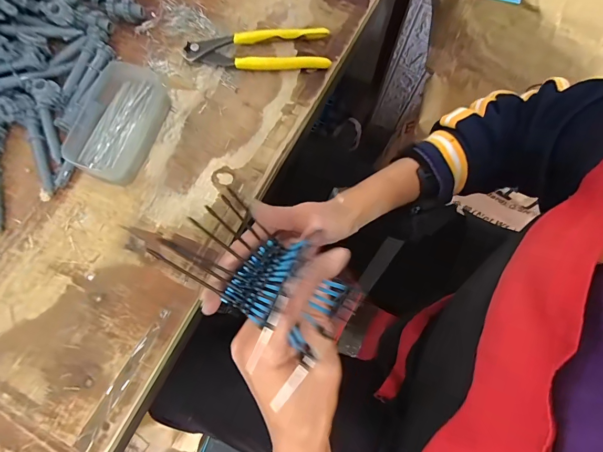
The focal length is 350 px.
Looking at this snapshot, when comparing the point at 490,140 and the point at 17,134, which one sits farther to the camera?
the point at 17,134

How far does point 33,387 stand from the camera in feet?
1.040

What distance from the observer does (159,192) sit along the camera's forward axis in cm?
36.9

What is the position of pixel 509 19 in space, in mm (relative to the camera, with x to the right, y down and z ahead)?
(289, -287, 491)

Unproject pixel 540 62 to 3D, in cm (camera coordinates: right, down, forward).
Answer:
(32.1, -21.9, 47.6)

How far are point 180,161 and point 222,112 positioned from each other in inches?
2.85

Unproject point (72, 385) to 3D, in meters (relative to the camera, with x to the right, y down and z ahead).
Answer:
(-0.206, 0.143, 0.317)

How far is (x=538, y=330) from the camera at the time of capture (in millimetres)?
208

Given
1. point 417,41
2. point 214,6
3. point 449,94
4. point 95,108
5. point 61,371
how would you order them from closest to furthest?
point 61,371 < point 95,108 < point 214,6 < point 449,94 < point 417,41

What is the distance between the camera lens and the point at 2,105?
361 millimetres

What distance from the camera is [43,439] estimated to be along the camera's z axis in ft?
1.006

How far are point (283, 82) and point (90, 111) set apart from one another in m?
0.209

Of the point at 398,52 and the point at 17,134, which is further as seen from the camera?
the point at 398,52

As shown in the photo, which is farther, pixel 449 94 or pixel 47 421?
pixel 449 94

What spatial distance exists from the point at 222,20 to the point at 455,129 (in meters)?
0.302

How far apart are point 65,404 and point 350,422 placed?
0.295m

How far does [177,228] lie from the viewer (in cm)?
35.8

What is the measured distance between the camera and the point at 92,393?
316mm

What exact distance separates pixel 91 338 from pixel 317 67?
1.197ft

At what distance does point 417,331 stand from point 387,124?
0.986 metres

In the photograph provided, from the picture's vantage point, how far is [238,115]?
0.396 m

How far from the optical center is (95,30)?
0.401 m

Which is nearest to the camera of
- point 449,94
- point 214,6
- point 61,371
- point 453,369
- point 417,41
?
point 453,369
